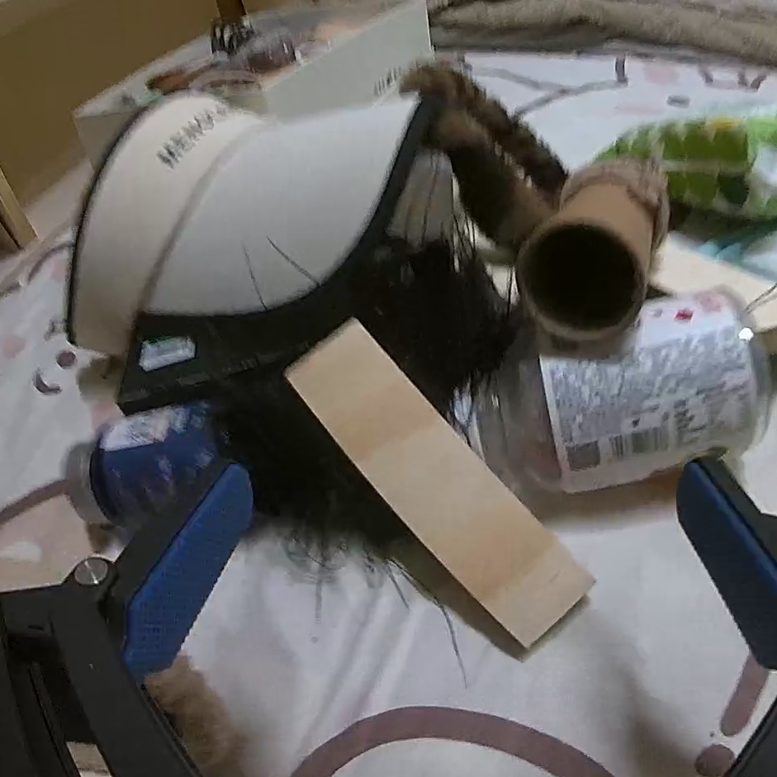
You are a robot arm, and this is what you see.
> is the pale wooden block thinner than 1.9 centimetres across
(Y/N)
N.
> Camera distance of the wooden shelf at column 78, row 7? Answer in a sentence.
The camera is separated from the wooden shelf by 49.3 centimetres.
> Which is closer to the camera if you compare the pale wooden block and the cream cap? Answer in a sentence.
Weighing the pale wooden block against the cream cap for camera distance, the nearer is the pale wooden block.
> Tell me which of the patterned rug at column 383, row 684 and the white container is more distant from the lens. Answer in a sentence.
For the patterned rug versus the white container, the deeper object is the white container.
